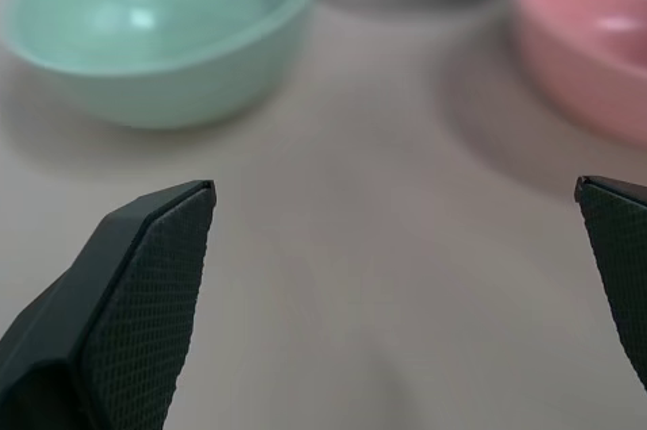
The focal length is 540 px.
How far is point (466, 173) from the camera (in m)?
0.21
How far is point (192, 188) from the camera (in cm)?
9.4
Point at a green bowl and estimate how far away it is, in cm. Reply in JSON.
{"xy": [157, 14], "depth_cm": 28.8}
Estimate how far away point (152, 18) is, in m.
0.29
